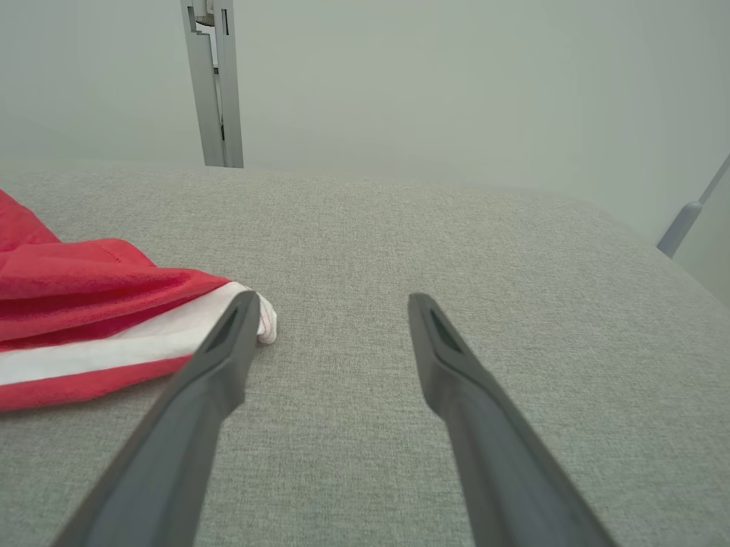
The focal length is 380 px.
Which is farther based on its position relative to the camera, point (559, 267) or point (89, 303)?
point (559, 267)

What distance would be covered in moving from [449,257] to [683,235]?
2.763ft

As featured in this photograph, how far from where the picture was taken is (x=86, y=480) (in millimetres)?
142

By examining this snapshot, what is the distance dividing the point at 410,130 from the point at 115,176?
0.51m

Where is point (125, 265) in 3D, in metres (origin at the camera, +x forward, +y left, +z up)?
(0.180, 0.123, 0.004)

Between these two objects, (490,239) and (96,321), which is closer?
(96,321)

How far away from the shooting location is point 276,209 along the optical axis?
32.4 cm

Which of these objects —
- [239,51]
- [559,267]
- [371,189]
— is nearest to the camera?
[559,267]

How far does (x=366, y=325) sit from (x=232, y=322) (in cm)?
14.3

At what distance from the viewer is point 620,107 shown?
0.71 meters

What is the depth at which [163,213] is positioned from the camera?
0.970 ft

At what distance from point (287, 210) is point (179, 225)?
0.09 meters

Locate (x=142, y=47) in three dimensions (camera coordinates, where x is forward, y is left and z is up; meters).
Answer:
(0.563, 0.359, 0.369)

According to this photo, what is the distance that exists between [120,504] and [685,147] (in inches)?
39.61

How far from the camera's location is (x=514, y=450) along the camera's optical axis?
65mm

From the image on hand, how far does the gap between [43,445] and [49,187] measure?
0.907 feet

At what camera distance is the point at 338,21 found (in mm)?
581

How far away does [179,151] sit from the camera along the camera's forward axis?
0.67 metres

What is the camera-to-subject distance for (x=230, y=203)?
32.4 centimetres

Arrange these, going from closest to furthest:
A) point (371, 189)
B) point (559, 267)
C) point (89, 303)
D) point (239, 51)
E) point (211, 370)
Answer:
1. point (211, 370)
2. point (89, 303)
3. point (559, 267)
4. point (371, 189)
5. point (239, 51)

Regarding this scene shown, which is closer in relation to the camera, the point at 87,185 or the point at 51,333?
the point at 51,333

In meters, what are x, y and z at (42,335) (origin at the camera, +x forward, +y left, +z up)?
(0.176, 0.167, -0.033)

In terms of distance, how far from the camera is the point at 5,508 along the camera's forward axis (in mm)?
130
